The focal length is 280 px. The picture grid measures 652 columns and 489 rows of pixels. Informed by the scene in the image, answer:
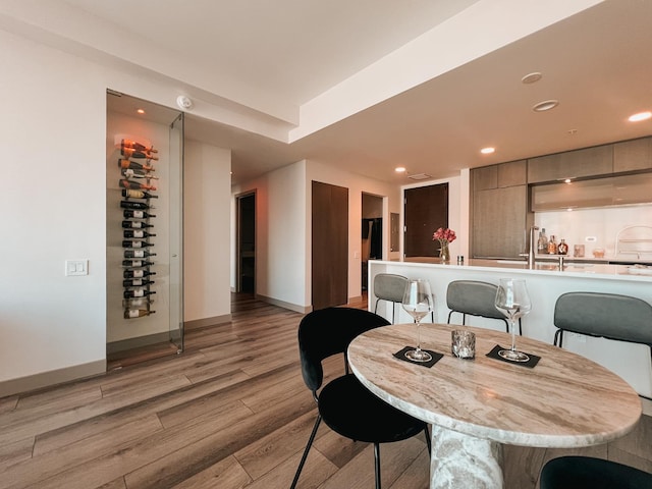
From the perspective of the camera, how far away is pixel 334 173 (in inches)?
204

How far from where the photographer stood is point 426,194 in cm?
620

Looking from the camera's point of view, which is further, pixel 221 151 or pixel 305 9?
pixel 221 151

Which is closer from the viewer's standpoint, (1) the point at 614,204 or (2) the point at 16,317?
(2) the point at 16,317

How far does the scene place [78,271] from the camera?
2418 millimetres

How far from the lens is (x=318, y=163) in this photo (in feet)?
16.0

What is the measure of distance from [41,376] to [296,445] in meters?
2.26

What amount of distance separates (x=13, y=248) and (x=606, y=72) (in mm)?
4899

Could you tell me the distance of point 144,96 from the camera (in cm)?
277

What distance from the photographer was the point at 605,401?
2.48ft

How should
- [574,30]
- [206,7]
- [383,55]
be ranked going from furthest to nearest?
[383,55] → [206,7] → [574,30]

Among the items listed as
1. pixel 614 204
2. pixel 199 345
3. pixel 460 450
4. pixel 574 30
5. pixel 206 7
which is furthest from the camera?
pixel 614 204

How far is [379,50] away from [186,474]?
11.3ft

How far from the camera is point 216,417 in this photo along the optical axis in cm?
193

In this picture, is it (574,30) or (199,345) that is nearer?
(574,30)

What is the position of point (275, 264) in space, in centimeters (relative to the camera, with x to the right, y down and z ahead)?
(-96, 38, 526)

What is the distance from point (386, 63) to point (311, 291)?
3437 mm

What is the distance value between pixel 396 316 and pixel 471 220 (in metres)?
2.68

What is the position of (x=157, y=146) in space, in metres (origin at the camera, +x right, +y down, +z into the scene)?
(-1.99, -1.16, 3.27)

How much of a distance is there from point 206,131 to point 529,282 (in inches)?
153

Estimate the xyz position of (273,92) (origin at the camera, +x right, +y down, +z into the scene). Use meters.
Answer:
(-0.63, -1.84, 3.34)

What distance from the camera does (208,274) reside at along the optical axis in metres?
3.97

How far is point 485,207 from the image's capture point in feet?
15.8
